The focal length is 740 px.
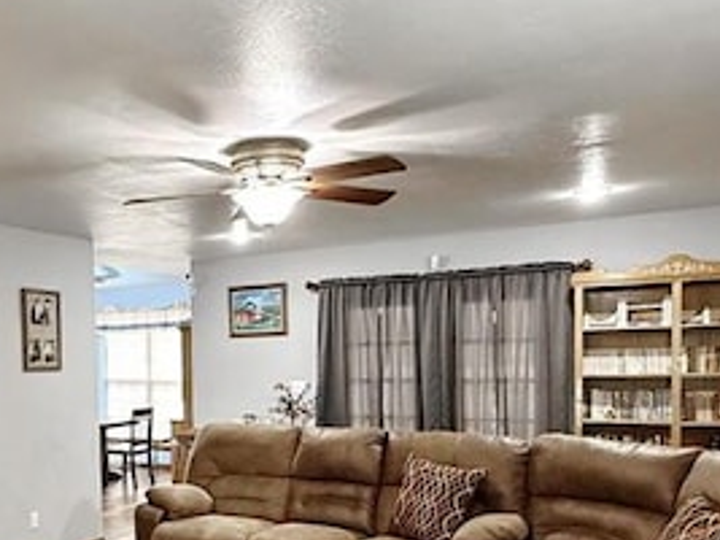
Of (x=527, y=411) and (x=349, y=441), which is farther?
(x=527, y=411)

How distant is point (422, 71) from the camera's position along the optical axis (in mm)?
2582

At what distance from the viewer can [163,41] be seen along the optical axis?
212cm

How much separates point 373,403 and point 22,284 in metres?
3.02

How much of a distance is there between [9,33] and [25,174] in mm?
1574

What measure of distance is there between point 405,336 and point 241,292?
1.62m

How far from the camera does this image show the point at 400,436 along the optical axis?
4514 mm

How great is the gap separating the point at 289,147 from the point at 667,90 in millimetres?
1321

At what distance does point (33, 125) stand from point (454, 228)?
382 cm

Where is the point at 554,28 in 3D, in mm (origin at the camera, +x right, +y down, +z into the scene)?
(480, -627, 2351)

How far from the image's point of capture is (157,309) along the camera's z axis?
30.8 ft

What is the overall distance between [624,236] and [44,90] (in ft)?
15.2

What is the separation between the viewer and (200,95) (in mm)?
2566

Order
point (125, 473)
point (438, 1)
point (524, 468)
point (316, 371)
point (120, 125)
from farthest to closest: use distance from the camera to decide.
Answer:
point (125, 473) > point (316, 371) > point (524, 468) > point (120, 125) > point (438, 1)

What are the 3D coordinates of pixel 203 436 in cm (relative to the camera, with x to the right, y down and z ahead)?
(-106, 113, 487)

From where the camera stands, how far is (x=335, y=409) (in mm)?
6341

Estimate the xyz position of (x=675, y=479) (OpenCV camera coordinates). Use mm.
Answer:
(1390, 993, 3753)

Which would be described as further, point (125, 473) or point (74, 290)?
point (125, 473)

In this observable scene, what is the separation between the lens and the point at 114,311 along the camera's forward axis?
941 centimetres

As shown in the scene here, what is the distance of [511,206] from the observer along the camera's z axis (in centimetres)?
526

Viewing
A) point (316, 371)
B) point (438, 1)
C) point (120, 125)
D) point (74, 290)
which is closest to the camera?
point (438, 1)

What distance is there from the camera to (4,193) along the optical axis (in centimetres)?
374
